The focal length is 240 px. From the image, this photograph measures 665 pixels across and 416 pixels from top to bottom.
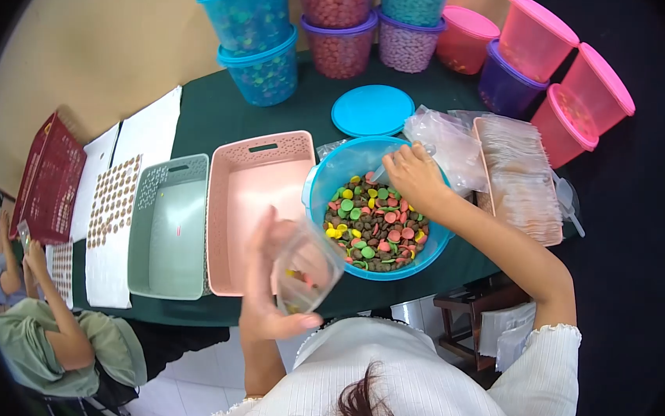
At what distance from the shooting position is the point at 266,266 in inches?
7.74

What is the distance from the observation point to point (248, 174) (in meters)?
0.549

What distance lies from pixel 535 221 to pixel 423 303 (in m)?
0.903

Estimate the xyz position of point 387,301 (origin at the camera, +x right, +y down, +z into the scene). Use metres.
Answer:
(0.107, 0.184, 0.439)

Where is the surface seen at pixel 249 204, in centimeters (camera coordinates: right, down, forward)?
(-18.8, -0.8, 52.0)

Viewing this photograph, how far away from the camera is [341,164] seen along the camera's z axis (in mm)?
535

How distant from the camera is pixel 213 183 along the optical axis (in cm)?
46.4

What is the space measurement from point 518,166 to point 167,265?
81.1cm

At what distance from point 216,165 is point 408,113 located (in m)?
0.453

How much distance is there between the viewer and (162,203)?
0.526m

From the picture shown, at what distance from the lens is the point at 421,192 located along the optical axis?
0.937ft

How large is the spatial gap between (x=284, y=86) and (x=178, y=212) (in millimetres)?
427

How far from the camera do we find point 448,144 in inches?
17.95

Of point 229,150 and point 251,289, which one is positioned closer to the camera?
point 251,289

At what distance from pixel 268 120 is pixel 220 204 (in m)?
0.278

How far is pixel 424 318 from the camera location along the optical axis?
110.4cm

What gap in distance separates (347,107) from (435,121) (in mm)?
216

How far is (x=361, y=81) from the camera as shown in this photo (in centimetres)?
76.1

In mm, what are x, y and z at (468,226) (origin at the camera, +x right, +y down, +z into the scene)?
(158, 21, 248)
